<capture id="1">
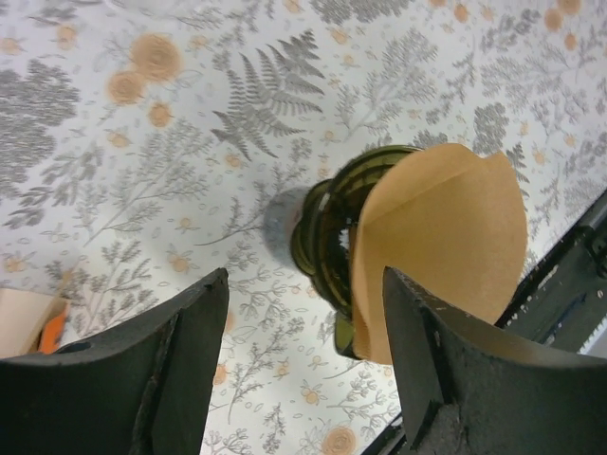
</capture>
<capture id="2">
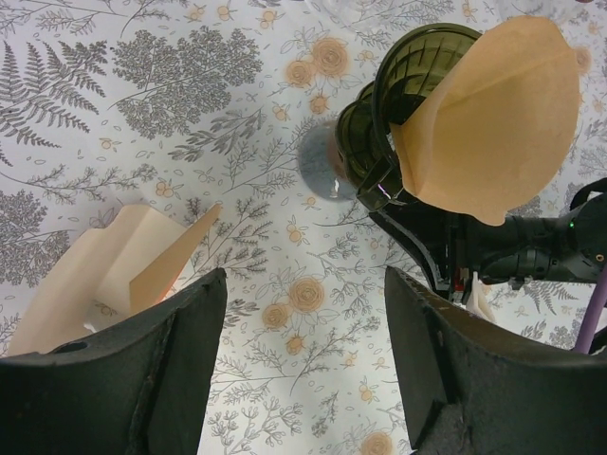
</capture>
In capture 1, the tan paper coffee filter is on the right.
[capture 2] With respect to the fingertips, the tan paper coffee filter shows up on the right side of the frame.
